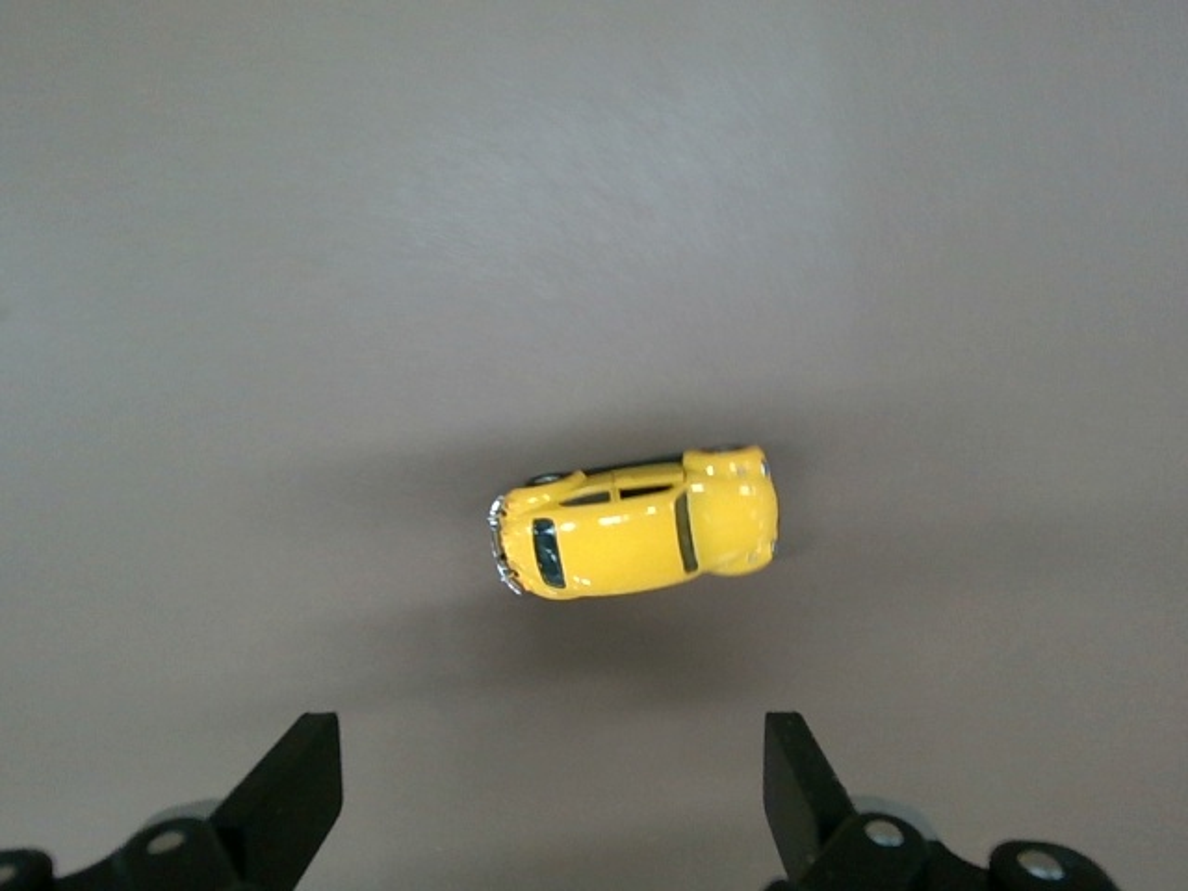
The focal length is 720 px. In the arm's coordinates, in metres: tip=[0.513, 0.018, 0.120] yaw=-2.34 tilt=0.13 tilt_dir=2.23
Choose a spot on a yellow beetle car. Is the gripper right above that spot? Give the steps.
Yellow beetle car: at (665, 520)
Going straight down, the gripper lands at: (575, 569)
Offset right in the picture ~ 0.032 m
Offset up in the picture ~ 0.017 m
Picture right, in the arm's axes = (cos(yaw), sin(yaw)) = (cos(-2.34), sin(-2.34)) = (-0.696, -0.718)
Picture up, in the arm's axes = (-sin(yaw), cos(yaw)) = (0.718, -0.696)
Move = offset right * picture right + offset up * picture up = 0.032 * (-0.696, -0.718) + 0.017 * (0.718, -0.696) = (-0.010, -0.035) m
New position = tip + move = (0.513, 0.018) + (-0.010, -0.035) = (0.503, -0.017) m
Distance to move = sqrt((-0.010)**2 + (-0.035)**2) = 0.036 m
Lined up (within 0.02 m)? 0.036 >= 0.02, so no
